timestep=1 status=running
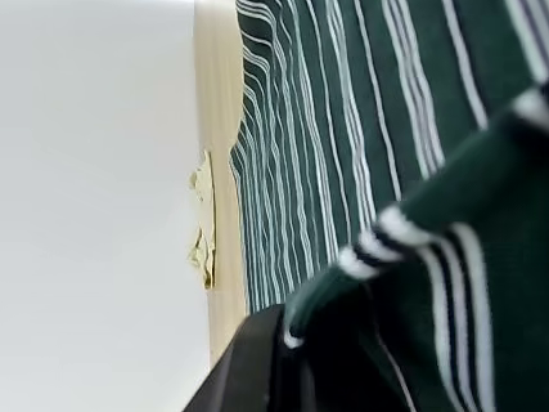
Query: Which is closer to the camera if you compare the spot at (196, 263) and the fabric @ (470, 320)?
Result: the fabric @ (470, 320)
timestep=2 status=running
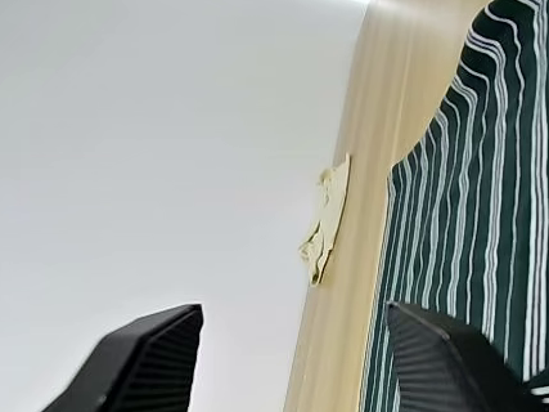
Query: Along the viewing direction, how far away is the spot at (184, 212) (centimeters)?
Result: ~72.0 cm
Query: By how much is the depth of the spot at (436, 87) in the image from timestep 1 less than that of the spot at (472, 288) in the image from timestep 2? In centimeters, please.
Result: 12.1 cm
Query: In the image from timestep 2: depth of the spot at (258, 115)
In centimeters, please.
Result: ~79.8 cm
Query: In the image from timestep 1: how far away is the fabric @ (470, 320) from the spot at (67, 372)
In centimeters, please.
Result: ~66.3 cm
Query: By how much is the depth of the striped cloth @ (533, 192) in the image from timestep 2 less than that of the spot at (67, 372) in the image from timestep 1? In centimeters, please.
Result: 40.0 cm
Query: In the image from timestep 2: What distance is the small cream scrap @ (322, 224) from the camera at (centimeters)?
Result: ~69.7 cm
